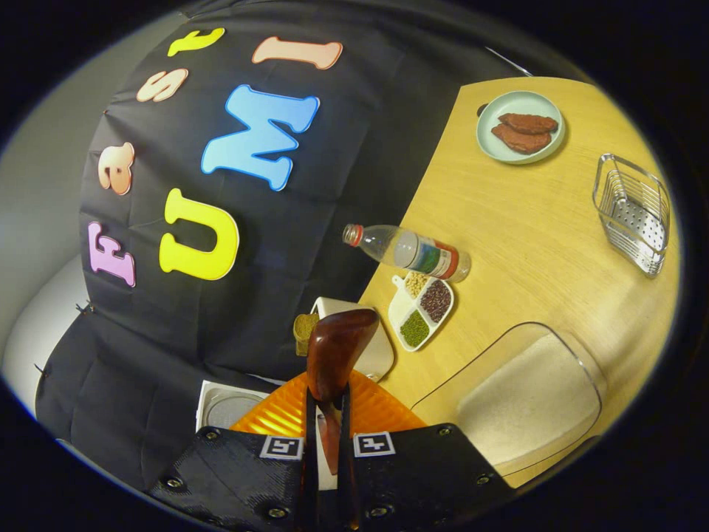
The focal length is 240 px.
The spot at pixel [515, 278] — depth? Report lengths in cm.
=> 29.2 cm
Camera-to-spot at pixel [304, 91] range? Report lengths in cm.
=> 48.4 cm
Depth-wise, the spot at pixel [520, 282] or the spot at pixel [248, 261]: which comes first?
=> the spot at pixel [520, 282]
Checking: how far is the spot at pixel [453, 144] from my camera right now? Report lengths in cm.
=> 48.0 cm
